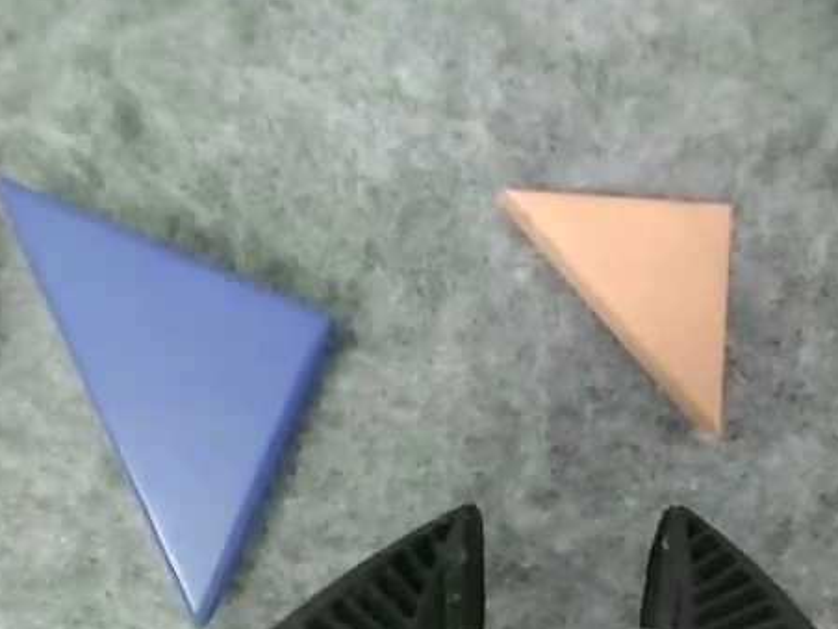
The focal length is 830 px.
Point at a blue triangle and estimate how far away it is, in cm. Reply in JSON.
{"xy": [180, 373], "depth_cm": 11.5}
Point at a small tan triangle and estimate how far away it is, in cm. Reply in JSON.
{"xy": [642, 288], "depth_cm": 12.2}
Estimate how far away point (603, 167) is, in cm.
13.0
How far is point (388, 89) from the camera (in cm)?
12.6
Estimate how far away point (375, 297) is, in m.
0.127
